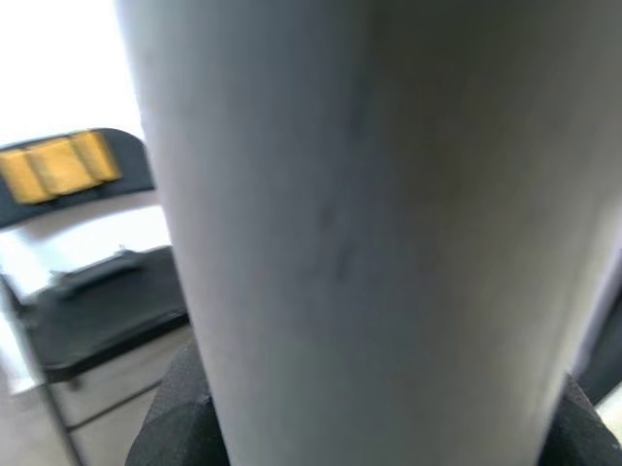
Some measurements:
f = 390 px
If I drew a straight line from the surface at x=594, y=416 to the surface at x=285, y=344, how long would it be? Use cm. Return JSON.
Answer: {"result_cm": 5.5}
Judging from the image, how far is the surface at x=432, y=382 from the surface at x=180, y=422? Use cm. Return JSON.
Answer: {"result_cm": 4.1}
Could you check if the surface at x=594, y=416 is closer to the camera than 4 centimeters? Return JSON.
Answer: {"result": false}
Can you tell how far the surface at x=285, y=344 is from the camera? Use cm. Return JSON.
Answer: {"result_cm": 5.4}
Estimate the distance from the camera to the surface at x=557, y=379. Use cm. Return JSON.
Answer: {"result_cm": 6.1}
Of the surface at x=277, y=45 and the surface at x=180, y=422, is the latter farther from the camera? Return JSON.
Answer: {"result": true}
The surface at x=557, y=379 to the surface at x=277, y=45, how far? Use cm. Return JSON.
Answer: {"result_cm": 6.3}
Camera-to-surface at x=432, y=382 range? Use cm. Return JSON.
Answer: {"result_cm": 5.3}
